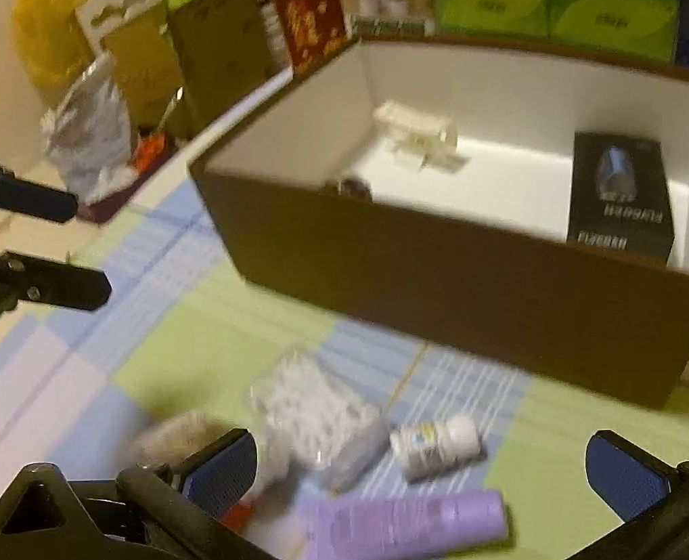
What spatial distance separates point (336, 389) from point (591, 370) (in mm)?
159

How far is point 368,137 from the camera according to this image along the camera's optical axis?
531 millimetres

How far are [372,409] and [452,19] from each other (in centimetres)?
46.0

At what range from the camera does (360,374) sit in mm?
348

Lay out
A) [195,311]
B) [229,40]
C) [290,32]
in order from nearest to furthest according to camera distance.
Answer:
[195,311] → [290,32] → [229,40]

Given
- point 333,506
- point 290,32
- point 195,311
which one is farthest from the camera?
point 290,32

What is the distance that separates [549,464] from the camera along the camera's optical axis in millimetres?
268

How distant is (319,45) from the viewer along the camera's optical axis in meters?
0.667

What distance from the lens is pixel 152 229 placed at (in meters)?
0.538

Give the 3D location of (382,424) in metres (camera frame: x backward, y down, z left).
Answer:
(-0.299, 0.088, -0.022)

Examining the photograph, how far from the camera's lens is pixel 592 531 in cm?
23.2

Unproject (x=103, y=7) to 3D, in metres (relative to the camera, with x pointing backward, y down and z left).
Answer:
(-1.292, -0.852, 0.782)

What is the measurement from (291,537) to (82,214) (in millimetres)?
1152

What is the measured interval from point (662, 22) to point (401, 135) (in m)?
0.297

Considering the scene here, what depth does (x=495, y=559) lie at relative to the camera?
9.35 inches

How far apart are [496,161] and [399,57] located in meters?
0.145

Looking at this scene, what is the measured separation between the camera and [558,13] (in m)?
0.450

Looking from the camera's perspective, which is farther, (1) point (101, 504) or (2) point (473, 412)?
(2) point (473, 412)

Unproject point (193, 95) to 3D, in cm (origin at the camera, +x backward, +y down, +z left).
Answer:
(-123.4, -48.5, 40.6)

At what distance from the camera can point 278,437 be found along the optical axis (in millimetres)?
300

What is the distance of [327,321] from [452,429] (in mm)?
146

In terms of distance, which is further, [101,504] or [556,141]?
[556,141]
